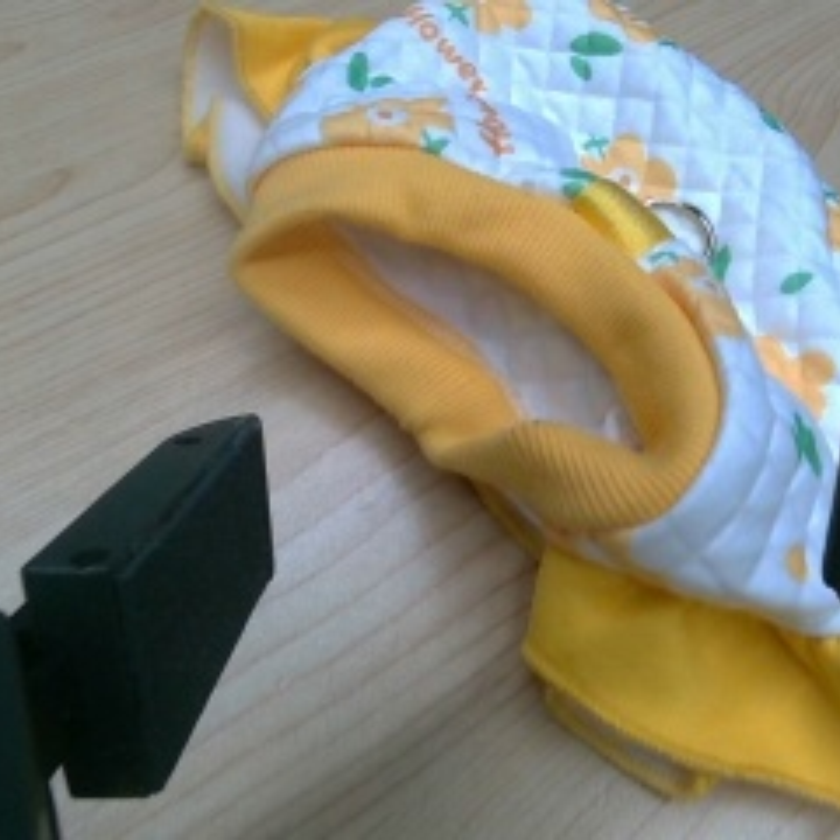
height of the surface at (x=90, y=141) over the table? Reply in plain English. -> Its height is 0.0 cm.
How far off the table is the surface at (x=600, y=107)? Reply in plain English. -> It's 2.5 cm up.
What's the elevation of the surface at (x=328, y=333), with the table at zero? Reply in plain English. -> It's 1.7 cm up.
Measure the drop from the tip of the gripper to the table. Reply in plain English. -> I'd estimate 5.5 cm.
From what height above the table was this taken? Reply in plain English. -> It's 15.3 cm up.
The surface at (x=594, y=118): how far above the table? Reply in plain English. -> Its height is 2.3 cm.
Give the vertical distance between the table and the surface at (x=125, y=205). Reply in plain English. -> It's 0.0 cm up.
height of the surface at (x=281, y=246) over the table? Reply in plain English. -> It's 2.8 cm up.
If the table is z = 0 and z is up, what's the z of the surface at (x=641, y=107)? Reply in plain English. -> Its height is 2.8 cm.
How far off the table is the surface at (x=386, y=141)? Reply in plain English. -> Its height is 4.2 cm.
